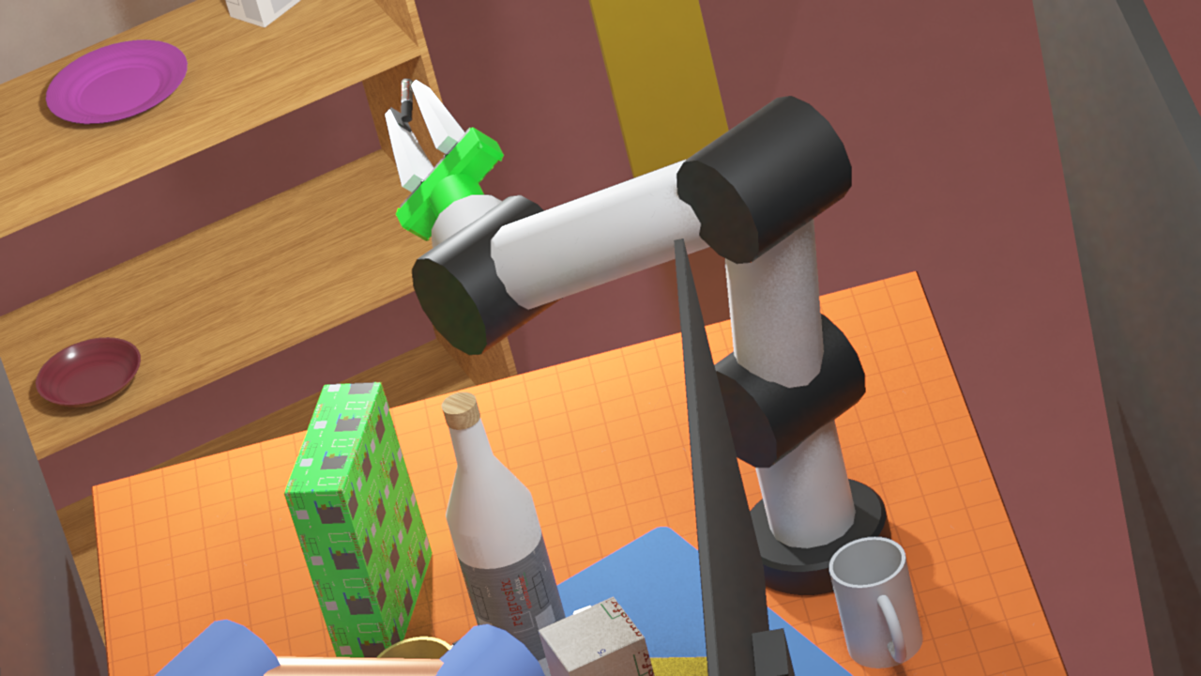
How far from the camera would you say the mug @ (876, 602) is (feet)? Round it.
12
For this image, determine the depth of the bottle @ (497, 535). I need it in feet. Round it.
12
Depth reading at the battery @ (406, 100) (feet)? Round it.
13
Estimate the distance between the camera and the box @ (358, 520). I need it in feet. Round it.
13
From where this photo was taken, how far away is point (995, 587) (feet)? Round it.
13
